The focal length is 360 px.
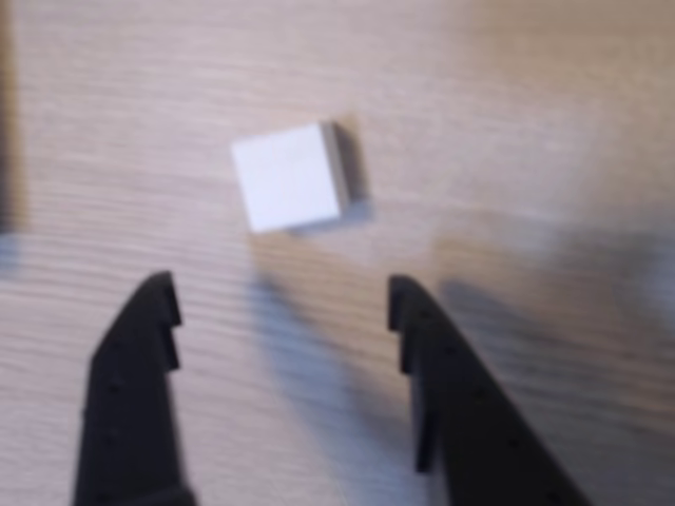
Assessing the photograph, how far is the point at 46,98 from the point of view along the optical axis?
14.4 cm

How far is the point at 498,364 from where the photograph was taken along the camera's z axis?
13.7 centimetres

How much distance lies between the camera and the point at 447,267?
0.439 ft

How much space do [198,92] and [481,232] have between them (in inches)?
4.54

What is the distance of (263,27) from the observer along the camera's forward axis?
0.426 ft

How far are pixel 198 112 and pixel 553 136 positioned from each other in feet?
0.412

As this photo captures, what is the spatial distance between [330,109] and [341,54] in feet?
0.060

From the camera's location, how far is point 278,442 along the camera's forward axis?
15.2cm

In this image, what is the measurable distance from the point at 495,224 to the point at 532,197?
0.048 feet

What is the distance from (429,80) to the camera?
12.5 centimetres

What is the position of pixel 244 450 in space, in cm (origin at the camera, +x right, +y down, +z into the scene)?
(-3.8, 8.1, 15.4)

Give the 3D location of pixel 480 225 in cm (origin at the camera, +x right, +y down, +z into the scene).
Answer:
(5.1, -1.2, 13.0)

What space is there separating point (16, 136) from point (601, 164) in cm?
22.3

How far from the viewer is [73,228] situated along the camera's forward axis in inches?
5.94

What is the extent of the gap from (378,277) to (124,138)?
11.2 cm

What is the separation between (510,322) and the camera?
134mm

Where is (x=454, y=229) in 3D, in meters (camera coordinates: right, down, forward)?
(0.043, -0.010, 0.132)

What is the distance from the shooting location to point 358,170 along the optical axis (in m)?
0.133
